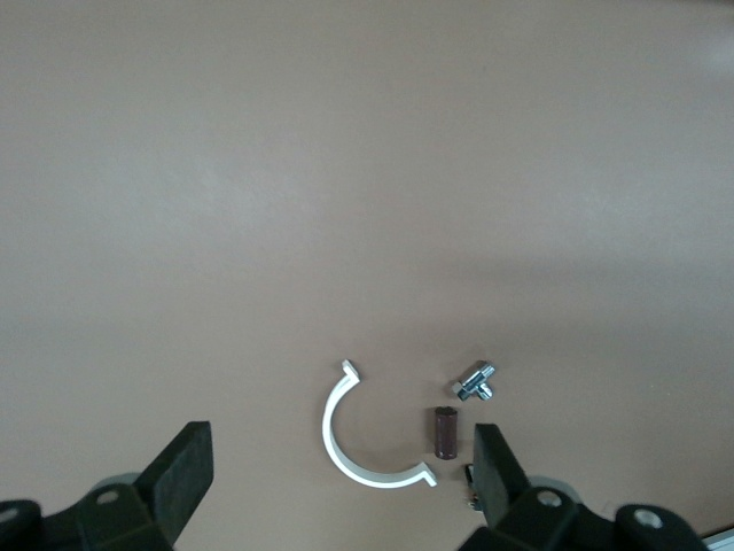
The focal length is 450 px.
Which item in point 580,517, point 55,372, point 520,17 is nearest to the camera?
point 580,517

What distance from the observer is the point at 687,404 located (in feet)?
1.94

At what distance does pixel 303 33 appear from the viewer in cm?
53.7

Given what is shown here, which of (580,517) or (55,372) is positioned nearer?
(580,517)

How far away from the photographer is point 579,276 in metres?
0.57

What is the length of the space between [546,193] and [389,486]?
1.405ft

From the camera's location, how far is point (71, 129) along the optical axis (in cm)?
54.7

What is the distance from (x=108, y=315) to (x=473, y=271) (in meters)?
0.48

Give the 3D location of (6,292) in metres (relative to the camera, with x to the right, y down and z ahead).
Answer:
(-0.471, 0.015, 0.569)

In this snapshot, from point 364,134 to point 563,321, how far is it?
1.152 ft

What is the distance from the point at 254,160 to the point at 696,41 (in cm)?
56.3

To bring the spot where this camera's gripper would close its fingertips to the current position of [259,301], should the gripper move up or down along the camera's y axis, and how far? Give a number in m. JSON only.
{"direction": "up", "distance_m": 0.035}

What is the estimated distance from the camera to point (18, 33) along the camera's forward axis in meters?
0.53

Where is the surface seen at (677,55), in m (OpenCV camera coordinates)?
(0.377, -0.276, 0.543)

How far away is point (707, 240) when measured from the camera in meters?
0.57

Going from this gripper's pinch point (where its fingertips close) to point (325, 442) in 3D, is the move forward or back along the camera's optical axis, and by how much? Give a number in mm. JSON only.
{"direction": "forward", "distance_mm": 410}

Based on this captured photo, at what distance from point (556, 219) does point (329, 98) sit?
32.3 centimetres

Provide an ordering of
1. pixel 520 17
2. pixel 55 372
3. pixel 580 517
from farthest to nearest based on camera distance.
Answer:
pixel 55 372 → pixel 520 17 → pixel 580 517

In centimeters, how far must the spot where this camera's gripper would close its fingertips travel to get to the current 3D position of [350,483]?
48.7

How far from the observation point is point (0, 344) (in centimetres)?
57.7

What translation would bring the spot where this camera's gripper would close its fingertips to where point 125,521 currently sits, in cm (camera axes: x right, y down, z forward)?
(-4.2, -1.0, -7.0)

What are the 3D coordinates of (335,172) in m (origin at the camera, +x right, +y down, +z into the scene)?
(-0.044, -0.134, 0.555)

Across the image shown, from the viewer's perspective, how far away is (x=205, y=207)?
559 millimetres

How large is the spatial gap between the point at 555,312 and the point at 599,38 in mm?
343

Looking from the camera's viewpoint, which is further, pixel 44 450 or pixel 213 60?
pixel 44 450

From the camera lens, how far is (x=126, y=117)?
546mm

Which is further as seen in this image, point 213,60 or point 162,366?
point 162,366
